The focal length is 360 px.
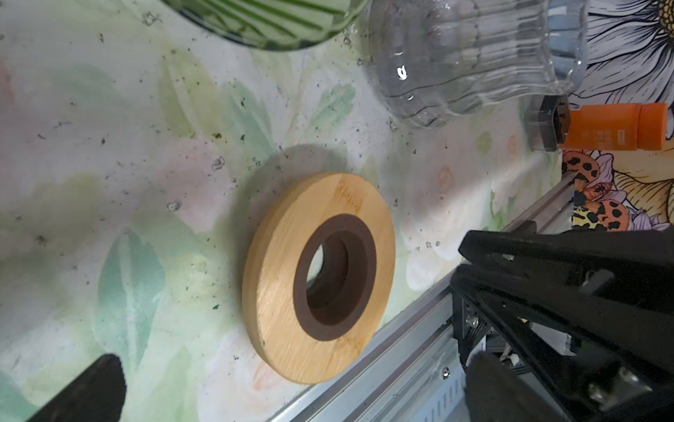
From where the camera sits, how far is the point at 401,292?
11.32 inches

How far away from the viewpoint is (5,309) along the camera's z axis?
10.8 cm

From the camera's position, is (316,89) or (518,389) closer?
(518,389)

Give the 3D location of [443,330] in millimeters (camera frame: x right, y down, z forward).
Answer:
(93, 98, 348)

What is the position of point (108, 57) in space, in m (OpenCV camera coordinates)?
(-0.084, -0.052, 0.117)

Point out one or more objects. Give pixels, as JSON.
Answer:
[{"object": "glass pitcher", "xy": [478, 25]}]

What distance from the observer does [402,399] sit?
0.997 ft

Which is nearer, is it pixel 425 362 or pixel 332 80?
pixel 332 80

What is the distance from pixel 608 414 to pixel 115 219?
212mm

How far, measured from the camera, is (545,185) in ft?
1.710

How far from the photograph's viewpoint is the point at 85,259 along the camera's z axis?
12.3 cm

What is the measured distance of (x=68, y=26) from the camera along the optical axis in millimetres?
107

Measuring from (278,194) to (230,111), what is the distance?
49mm

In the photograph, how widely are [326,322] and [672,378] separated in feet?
0.424

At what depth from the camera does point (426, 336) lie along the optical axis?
0.324 meters

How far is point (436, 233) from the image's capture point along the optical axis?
31.5 centimetres

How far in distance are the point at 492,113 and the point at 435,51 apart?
0.666ft

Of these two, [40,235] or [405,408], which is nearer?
[40,235]
